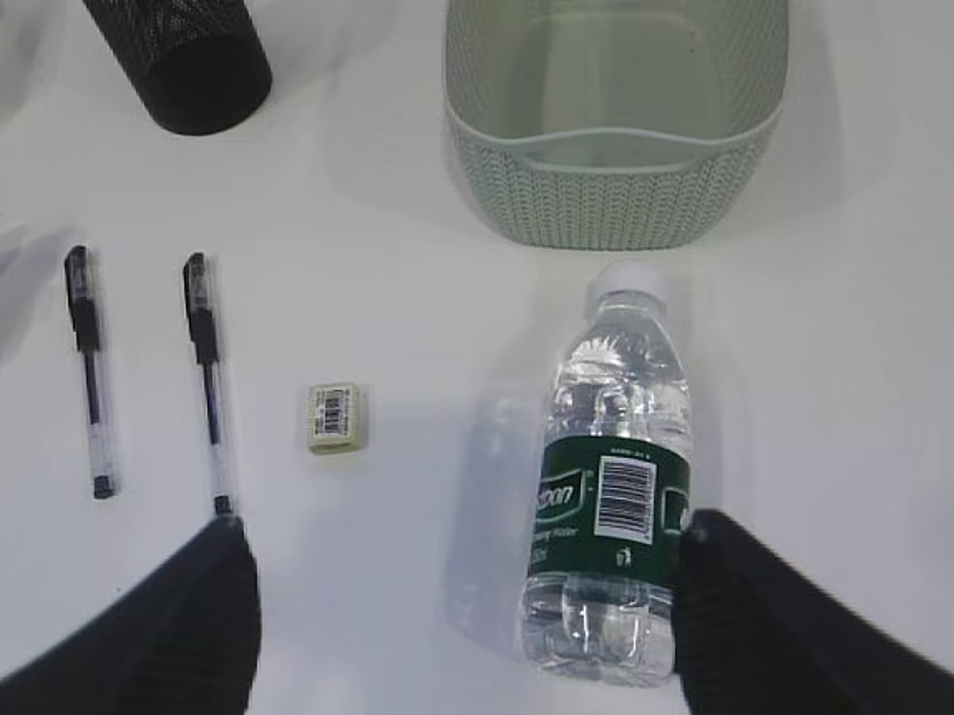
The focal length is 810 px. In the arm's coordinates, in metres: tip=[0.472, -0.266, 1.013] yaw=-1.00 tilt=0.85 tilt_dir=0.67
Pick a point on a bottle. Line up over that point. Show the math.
Bottle: at (614, 490)
Going straight down, the gripper lands at: (518, 655)
Gap right in the image ≈ 0.041 m
Gap up in the image ≈ 0.052 m
Image right, in the arm's axes = (cos(yaw), sin(yaw)) = (cos(-1.00), sin(-1.00)) = (0.540, -0.841)
Image up, in the arm's axes = (-sin(yaw), cos(yaw)) = (0.841, 0.540)
Move = gap right * image right + gap up * image up = 0.041 * (0.540, -0.841) + 0.052 * (0.841, 0.540) = (0.066, -0.006) m
New position = tip + move = (0.472, -0.266) + (0.066, -0.006) = (0.538, -0.272) m
Distance to move = sqrt(0.066^2 + (-0.006)^2) = 0.066 m
Already lined up (within 0.02 m)? 0.066 >= 0.02, so no
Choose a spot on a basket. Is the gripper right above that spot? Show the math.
Basket: at (651, 73)
Going straight down, the gripper lands at: (518, 655)
Gap right in the image ≈ 0.090 m
Gap up in the image ≈ 0.320 m
Image right, in the arm's axes = (cos(yaw), sin(yaw)) = (cos(-1.00), sin(-1.00)) = (0.540, -0.841)
Image up, in the arm's axes = (-sin(yaw), cos(yaw)) = (0.841, 0.540)
Move = gap right * image right + gap up * image up = 0.090 * (0.540, -0.841) + 0.320 * (0.841, 0.540) = (0.318, 0.097) m
New position = tip + move = (0.472, -0.266) + (0.318, 0.097) = (0.790, -0.169) m
Distance to move = sqrt(0.318^2 + 0.097^2) = 0.332 m
Lined up (within 0.02 m)? 0.332 >= 0.02, so no
